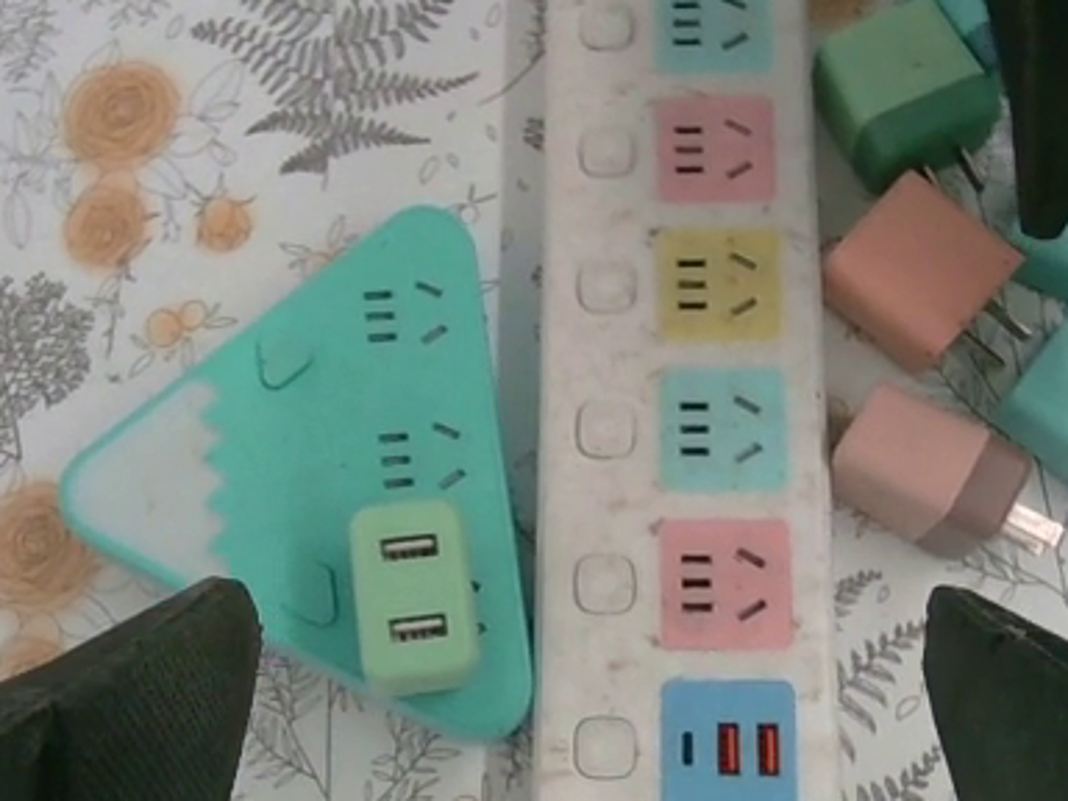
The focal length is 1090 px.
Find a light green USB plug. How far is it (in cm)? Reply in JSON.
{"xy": [415, 593], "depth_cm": 24.0}
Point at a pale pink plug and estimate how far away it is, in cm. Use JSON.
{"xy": [927, 471], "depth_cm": 27.8}
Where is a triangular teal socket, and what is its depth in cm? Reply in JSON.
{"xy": [240, 454], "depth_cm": 28.9}
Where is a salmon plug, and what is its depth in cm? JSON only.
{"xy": [921, 268], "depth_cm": 30.5}
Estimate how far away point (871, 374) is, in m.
0.327
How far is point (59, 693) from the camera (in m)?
0.101
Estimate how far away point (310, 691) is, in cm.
31.5
